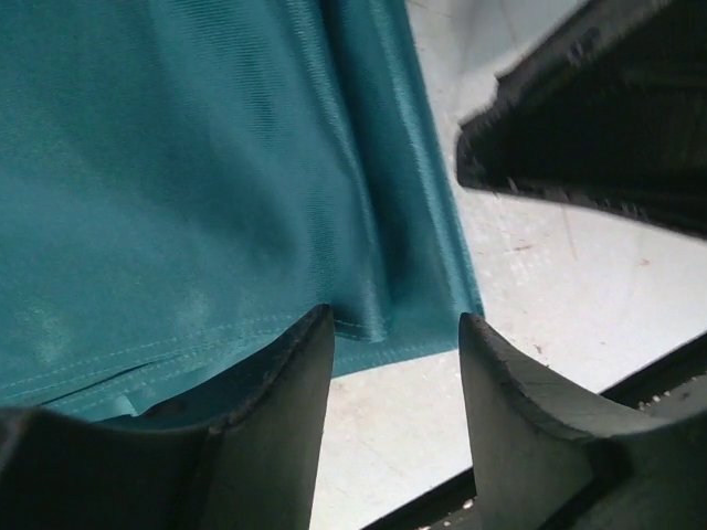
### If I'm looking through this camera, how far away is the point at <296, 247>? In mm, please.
Approximately 154 millimetres

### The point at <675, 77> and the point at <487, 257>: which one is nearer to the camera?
The point at <675, 77>

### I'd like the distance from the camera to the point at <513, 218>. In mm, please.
Approximately 168 millimetres

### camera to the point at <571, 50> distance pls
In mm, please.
Approximately 76 millimetres

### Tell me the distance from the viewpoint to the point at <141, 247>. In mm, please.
Approximately 146 millimetres

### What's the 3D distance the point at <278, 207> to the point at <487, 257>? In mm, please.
Approximately 79 millimetres

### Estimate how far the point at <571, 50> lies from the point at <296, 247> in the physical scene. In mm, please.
Approximately 100 millimetres

